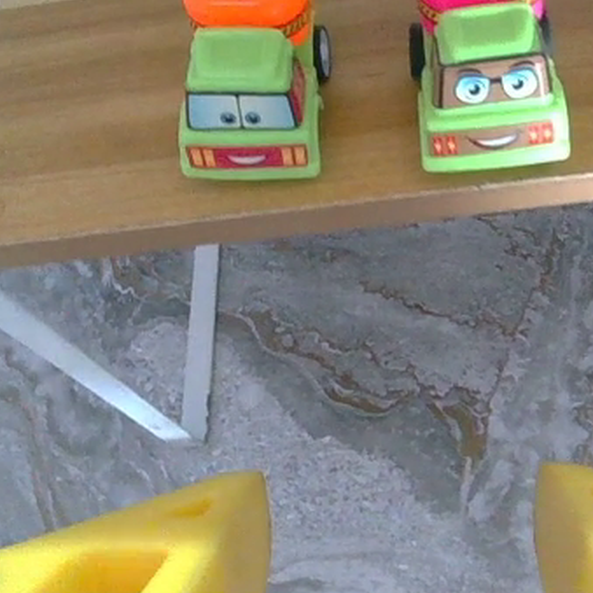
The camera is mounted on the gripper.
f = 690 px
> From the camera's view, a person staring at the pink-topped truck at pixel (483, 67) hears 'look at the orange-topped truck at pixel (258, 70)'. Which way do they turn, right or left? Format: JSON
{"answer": "left"}
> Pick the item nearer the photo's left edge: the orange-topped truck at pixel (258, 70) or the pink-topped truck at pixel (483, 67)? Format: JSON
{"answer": "the orange-topped truck"}
